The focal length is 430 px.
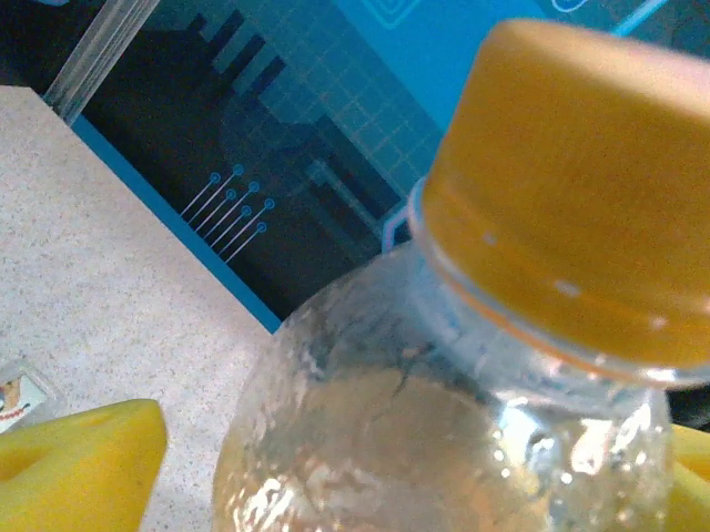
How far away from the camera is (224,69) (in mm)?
648

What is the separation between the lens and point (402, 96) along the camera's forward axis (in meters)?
0.619

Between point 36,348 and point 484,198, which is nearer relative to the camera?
point 484,198

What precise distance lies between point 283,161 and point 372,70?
0.190m

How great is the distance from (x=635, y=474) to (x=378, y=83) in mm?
623

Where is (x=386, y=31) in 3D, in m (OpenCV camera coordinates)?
(0.044, -0.324, 0.595)

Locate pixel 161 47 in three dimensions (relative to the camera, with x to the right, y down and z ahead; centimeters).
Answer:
(-29.5, -33.3, 65.2)

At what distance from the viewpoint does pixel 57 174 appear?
1.865ft

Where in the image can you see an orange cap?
[577,188]

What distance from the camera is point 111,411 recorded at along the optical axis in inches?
3.25

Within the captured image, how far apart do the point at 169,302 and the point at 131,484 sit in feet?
1.765

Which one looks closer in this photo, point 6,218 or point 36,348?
point 36,348

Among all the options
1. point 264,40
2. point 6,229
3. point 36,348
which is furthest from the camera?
point 264,40

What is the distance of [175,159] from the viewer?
2.324 feet

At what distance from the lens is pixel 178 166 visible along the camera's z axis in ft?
2.335

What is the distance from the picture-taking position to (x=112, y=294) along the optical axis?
1.691ft

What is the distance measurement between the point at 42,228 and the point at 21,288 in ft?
0.315

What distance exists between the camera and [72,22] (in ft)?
1.971
